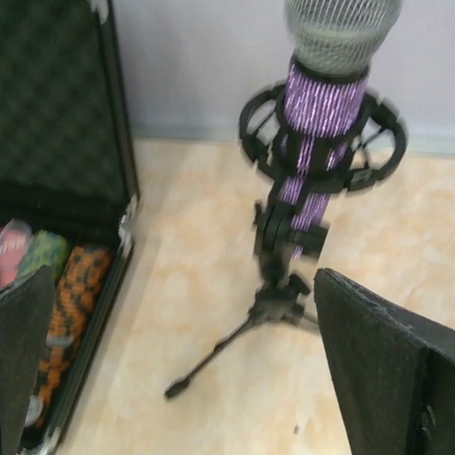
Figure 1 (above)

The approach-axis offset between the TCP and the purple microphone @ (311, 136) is 10.7cm.
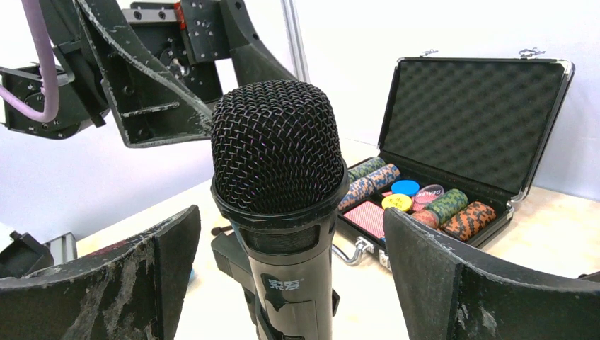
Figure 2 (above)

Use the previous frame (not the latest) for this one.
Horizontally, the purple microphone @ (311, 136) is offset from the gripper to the right.
